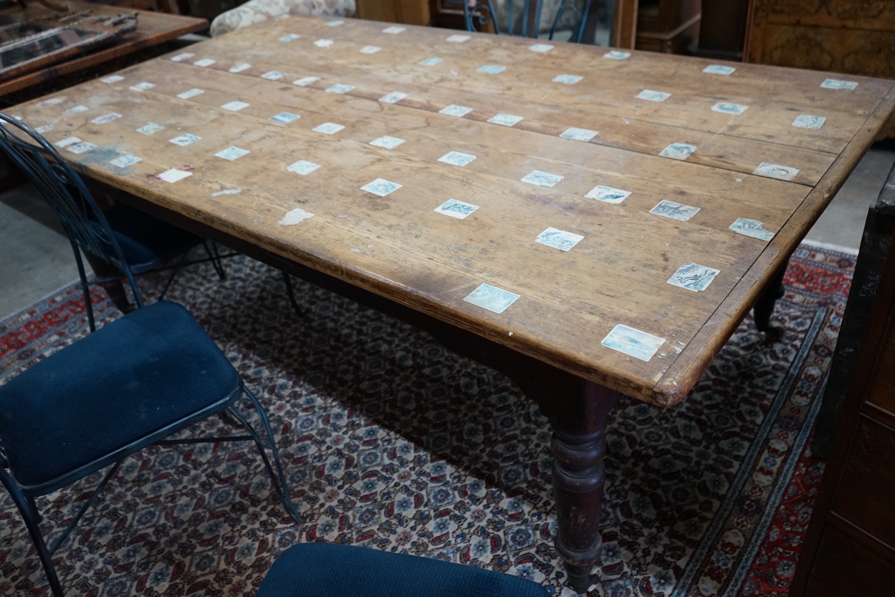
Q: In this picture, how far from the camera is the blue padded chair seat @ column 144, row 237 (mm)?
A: 2729 millimetres
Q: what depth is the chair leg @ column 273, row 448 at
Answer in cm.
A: 231.4 centimetres
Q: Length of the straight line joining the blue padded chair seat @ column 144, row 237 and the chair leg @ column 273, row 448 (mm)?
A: 845 millimetres
